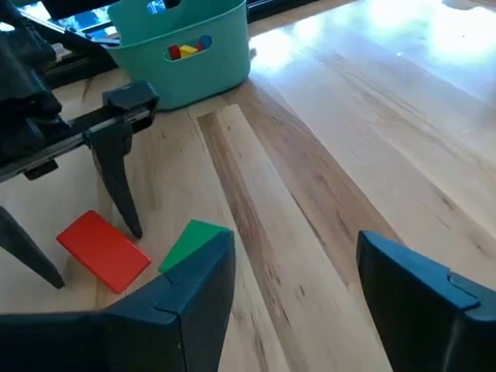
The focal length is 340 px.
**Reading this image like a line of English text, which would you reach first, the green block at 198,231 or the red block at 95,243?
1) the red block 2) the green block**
1

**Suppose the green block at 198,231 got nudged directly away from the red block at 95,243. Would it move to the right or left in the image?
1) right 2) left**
1

